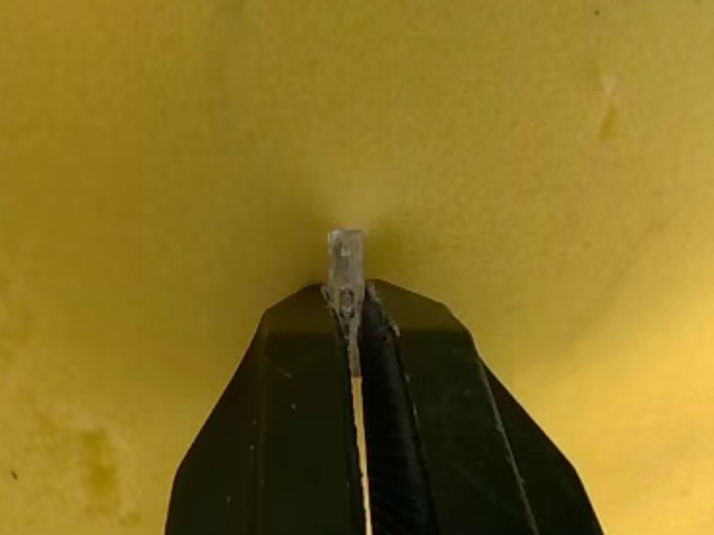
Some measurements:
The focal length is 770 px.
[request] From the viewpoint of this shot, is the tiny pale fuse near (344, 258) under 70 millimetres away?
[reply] No.
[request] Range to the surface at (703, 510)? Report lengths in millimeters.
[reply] Around 149 millimetres.
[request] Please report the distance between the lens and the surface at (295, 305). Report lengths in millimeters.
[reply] Around 92 millimetres.
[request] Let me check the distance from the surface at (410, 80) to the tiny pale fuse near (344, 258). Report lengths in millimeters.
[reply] Around 24 millimetres.
